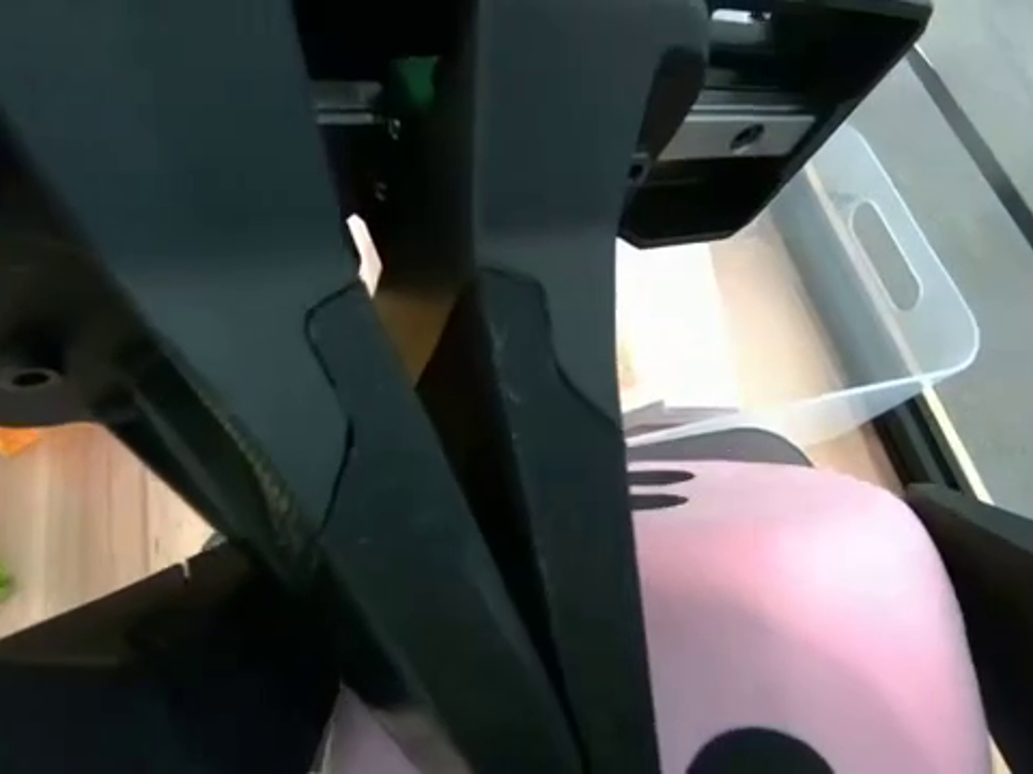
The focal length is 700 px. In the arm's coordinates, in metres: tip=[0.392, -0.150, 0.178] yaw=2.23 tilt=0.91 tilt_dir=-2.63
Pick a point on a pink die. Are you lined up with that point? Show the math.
Pink die: at (797, 626)
Where the gripper would land if lowered vertically: (649, 510)
Error right in the picture: about 0.016 m
Error up in the picture: about -0.020 m
Picture right, in the arm's axes = (cos(yaw), sin(yaw)) = (cos(2.23), sin(2.23)) = (-0.612, 0.790)
Picture up, in the arm's axes = (-sin(yaw), cos(yaw)) = (-0.790, -0.612)
Move = error right * picture right + error up * picture up = 0.016 * (-0.612, 0.790) + (-0.020) * (-0.790, -0.612) = (0.006, 0.025) m
Goal = tip + move = (0.392, -0.150) + (0.006, 0.025) = (0.398, -0.125) m
Distance to move = sqrt(0.006^2 + 0.025^2) = 0.026 m
Lined up (within 0.02 m)? 0.026 >= 0.02, so no
